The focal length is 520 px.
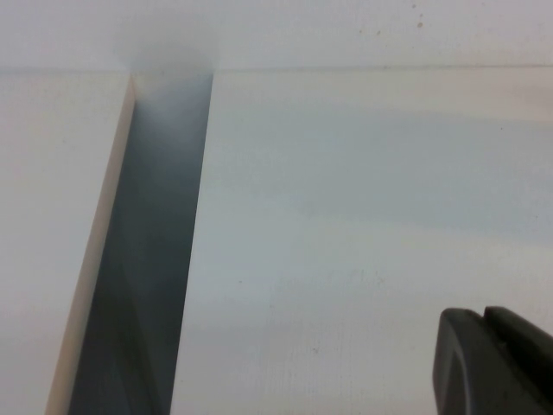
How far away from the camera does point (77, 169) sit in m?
0.42

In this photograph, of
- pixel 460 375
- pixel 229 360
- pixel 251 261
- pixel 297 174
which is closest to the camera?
pixel 460 375

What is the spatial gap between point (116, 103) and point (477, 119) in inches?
13.48

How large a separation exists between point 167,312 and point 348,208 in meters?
0.44

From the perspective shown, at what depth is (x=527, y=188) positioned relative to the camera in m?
0.39

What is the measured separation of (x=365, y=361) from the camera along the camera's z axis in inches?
10.85

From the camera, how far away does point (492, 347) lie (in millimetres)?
90

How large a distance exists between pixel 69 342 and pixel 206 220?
11.8 cm

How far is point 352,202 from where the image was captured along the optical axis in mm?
380

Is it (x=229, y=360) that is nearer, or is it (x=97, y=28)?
(x=229, y=360)

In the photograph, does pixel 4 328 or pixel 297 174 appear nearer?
pixel 4 328

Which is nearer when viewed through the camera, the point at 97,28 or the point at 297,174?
the point at 297,174

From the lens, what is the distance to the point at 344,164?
1.374ft

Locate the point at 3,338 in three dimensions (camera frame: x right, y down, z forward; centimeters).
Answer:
(-15.1, 7.1, 28.8)

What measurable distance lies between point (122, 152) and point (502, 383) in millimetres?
432

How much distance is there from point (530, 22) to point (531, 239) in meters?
0.30

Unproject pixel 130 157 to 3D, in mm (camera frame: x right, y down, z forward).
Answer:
(-181, -64, 638)

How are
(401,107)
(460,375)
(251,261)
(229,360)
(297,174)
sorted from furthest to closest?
(401,107)
(297,174)
(251,261)
(229,360)
(460,375)

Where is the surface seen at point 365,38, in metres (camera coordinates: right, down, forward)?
(0.094, -0.182, 0.554)

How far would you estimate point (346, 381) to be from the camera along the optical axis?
0.27 metres

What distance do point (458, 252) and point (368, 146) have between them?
136mm

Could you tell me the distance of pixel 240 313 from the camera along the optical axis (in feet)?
0.99

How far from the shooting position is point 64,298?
311 mm
